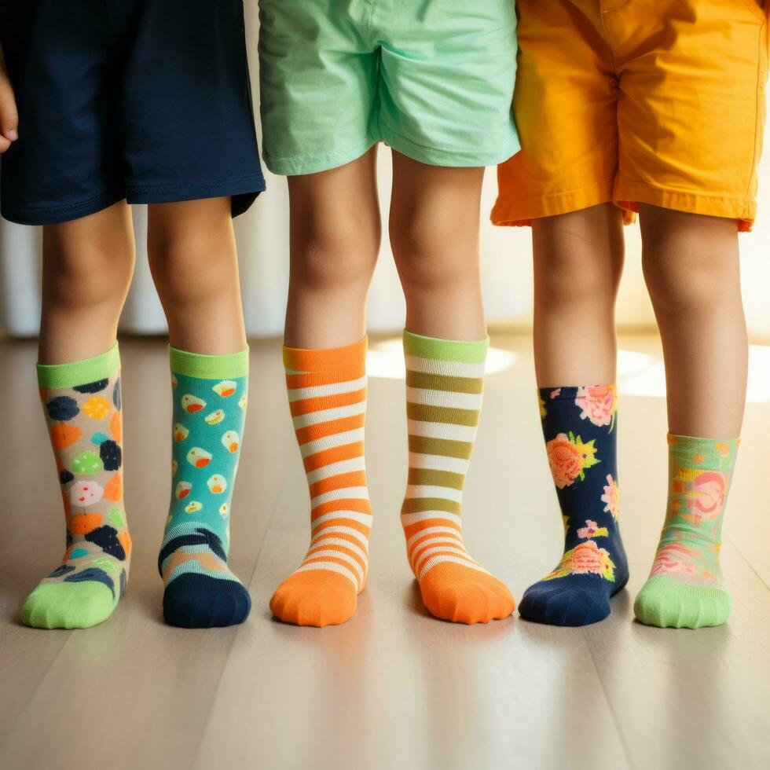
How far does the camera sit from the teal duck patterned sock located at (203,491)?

1.30 m.

